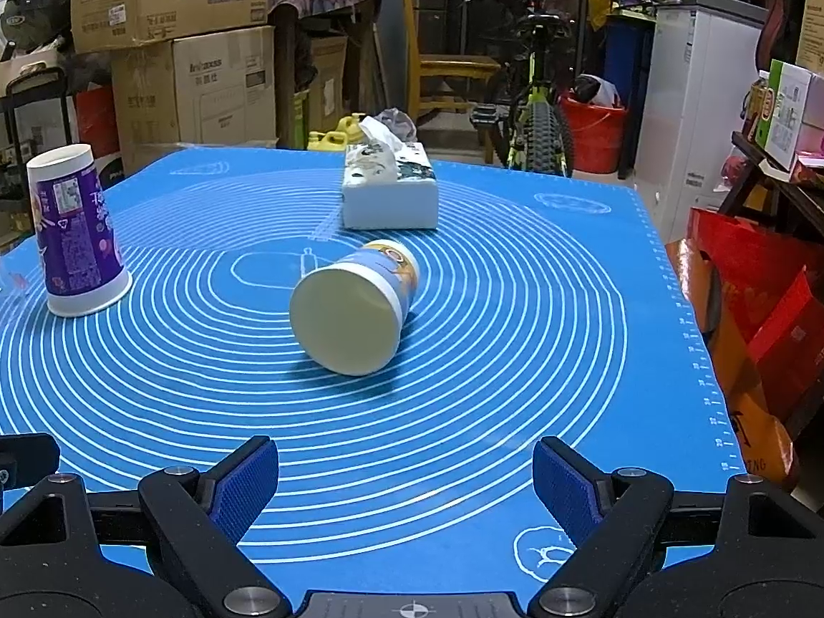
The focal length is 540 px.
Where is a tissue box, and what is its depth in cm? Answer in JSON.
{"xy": [405, 202], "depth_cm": 48.7}
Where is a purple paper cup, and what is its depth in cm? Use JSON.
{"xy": [86, 276], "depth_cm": 36.0}
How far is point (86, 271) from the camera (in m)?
0.358
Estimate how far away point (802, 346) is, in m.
0.686
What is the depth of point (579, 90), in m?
2.058
